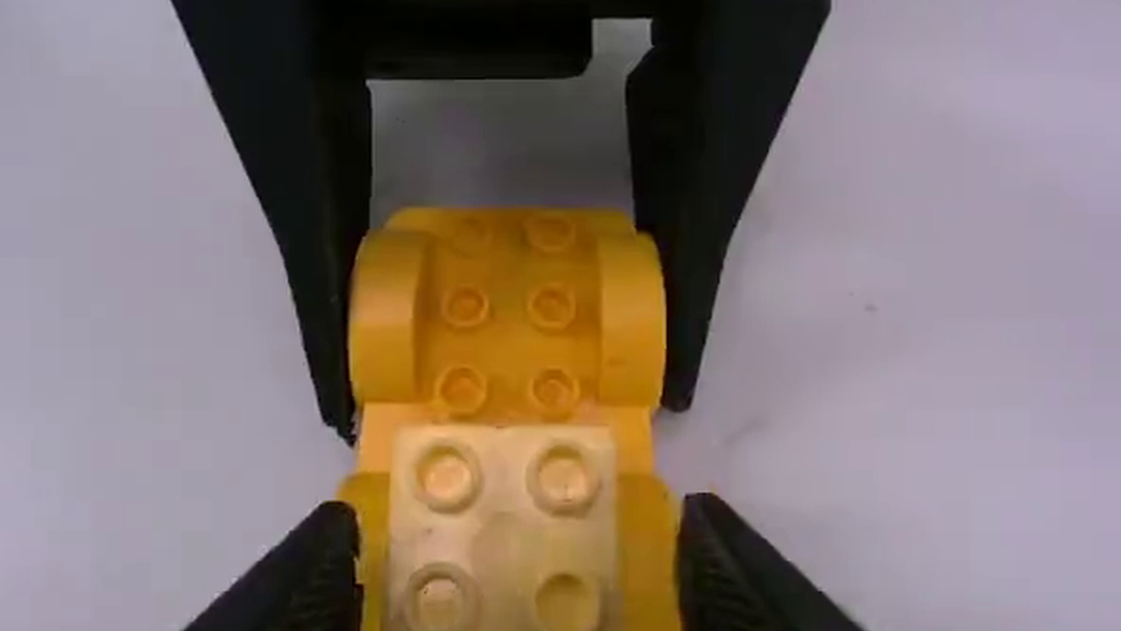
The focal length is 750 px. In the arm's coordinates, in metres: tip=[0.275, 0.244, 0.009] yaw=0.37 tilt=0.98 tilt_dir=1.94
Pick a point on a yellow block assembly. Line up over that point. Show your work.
Yellow block assembly: at (508, 328)
Where the gripper would land: (523, 558)
Gap right in the image: about -0.002 m
Gap up in the image: about 0.040 m
Image right, in the arm's axes = (cos(yaw), sin(yaw)) = (cos(0.37), sin(0.37)) = (0.932, 0.362)
Image up, in the arm's axes = (-sin(yaw), cos(yaw)) = (-0.362, 0.932)
Move = gap right * image right + gap up * image up = -0.002 * (0.932, 0.362) + 0.040 * (-0.362, 0.932) = (-0.016, 0.037) m
New position = tip + move = (0.275, 0.244) + (-0.016, 0.037) = (0.259, 0.281) m
Length of the move = sqrt((-0.016)^2 + 0.037^2) = 0.040 m
Lined up before moving (within 0.02 m)? 0.040 >= 0.02, so no
